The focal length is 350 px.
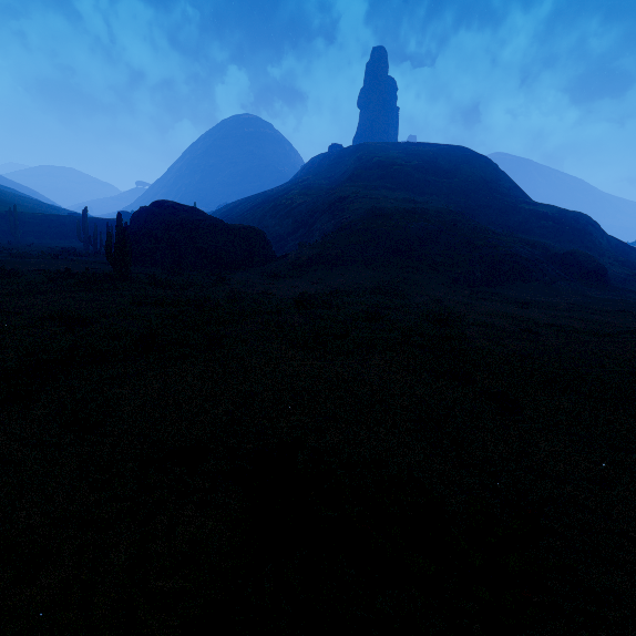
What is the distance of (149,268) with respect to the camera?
74.2 ft

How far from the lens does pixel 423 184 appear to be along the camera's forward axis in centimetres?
5423

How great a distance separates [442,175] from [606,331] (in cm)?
5522

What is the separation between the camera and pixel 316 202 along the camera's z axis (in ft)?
154

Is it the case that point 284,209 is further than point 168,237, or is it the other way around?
point 284,209

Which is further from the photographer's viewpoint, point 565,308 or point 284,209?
point 284,209

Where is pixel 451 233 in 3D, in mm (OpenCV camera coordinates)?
(11720, -7494, 31468)

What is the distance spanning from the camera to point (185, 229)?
24.2 meters

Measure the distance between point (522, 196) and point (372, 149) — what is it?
29.3 metres

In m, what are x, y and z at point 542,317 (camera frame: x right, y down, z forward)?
(9.17, -0.04, 14.90)

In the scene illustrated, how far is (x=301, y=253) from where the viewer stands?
86.2ft

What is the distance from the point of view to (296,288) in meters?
17.7

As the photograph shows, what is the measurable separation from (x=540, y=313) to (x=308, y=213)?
33311 mm

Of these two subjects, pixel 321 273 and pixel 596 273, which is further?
pixel 596 273

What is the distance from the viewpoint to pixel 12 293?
1108 cm

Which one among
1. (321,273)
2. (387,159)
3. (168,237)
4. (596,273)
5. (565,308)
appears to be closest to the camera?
(565,308)

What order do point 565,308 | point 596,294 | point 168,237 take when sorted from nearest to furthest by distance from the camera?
point 565,308, point 168,237, point 596,294

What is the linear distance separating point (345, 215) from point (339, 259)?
12616mm

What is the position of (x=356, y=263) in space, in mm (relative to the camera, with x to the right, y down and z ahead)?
(2682, -3909, 25157)

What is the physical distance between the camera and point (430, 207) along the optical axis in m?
41.7

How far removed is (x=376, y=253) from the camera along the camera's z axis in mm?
26548

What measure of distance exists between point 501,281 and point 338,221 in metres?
15.4

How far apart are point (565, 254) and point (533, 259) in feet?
18.5
